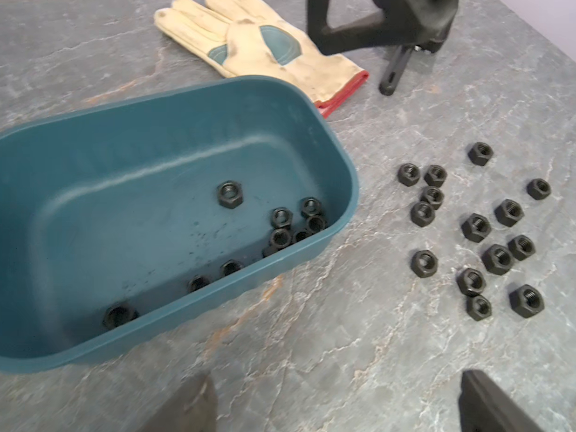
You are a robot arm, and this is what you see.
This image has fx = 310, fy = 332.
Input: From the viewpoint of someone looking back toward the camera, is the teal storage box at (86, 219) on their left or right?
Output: Right.
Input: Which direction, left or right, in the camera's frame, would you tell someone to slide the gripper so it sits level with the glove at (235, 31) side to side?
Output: Left.
